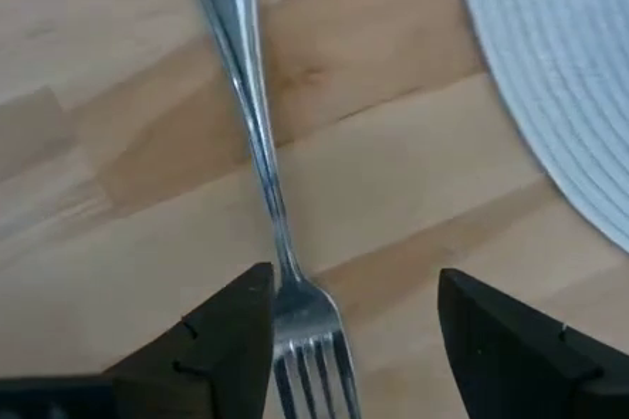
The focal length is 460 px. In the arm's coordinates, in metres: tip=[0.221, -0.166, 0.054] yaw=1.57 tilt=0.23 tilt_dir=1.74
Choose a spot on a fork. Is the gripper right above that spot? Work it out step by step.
Fork: pixel (269, 189)
Where the gripper would land: (317, 218)
Offset right in the image ≈ -0.016 m
Offset up in the image ≈ 0.011 m
Image right, in the arm's axes = (cos(yaw), sin(yaw)) = (cos(1.57), sin(1.57)) = (0.001, 1.000)
Image up, in the arm's axes = (-sin(yaw), cos(yaw)) = (-1.000, 0.001)
Move = offset right · image right + offset up · image up = -0.016 · (0.001, 1.000) + 0.011 · (-1.000, 0.001) = (-0.011, -0.016) m
Goal = tip + move = (0.221, -0.166) + (-0.011, -0.016) = (0.210, -0.182) m
Distance to move = √((-0.011)² + (-0.016)²) = 0.019 m
Lined up (within 0.02 m)? 0.019 < 0.02, so yes
